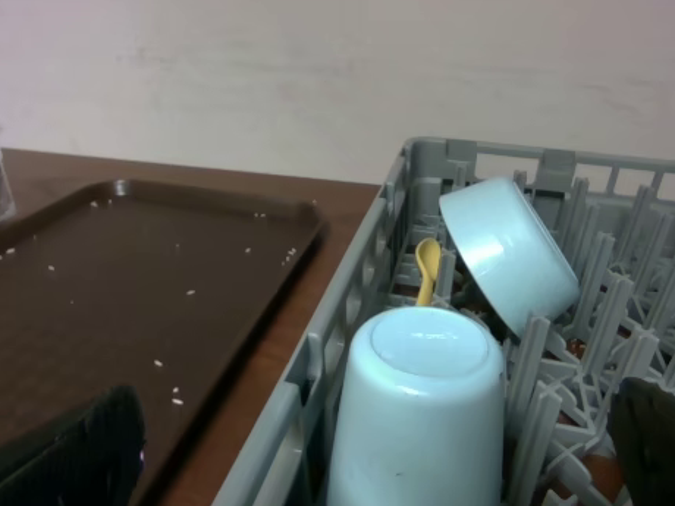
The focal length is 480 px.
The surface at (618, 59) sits 485 mm from the camera.
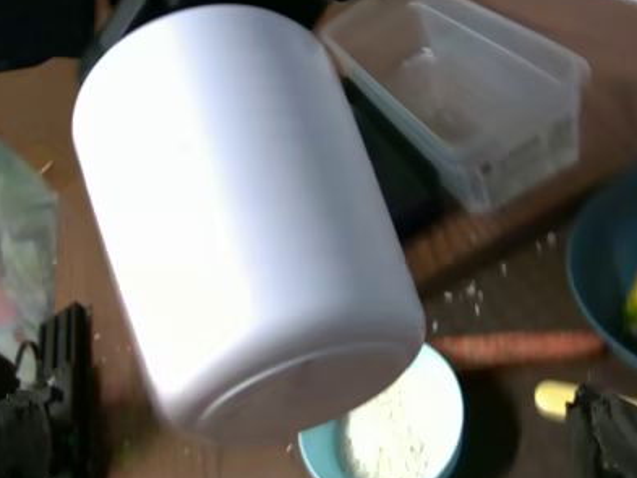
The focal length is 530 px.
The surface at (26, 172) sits 915 mm from the camera.
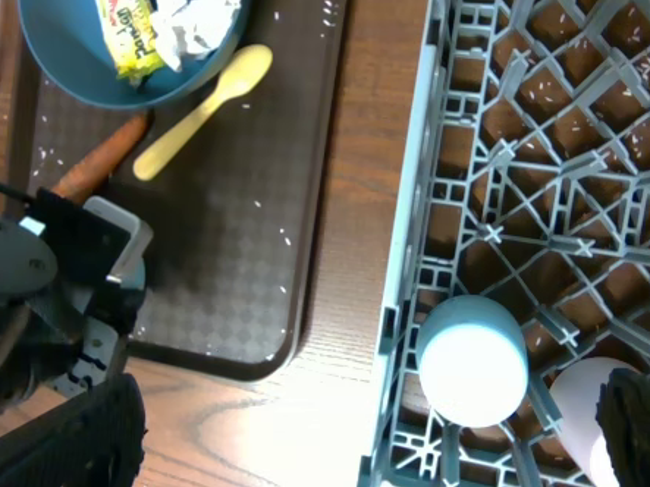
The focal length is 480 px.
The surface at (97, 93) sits 409 mm from the camera.
